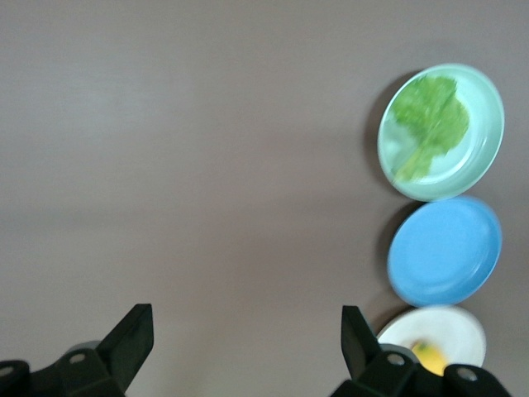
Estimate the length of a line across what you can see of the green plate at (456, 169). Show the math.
Real size ≈ 20.1 cm
Opposite edges: (390, 182), (491, 82)
Apparent size = √((491 − 390)² + (182 − 82)²) = 142 px
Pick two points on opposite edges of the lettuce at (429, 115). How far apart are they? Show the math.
Real size ≈ 12.2 cm
Opposite edges: (427, 76), (433, 158)
Apparent size = √((433 − 427)² + (158 − 76)²) = 82 px
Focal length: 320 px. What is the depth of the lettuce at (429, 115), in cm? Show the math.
Depth = focal length × real size / apparent size = 320 × 12.2 / 82 = 47.6 cm
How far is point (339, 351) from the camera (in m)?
0.591
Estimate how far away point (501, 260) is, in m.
0.572
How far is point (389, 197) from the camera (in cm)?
52.1
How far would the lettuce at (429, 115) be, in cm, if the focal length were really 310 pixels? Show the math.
Depth = focal length × real size / apparent size = 310 × 12.2 / 82 = 46.1 cm
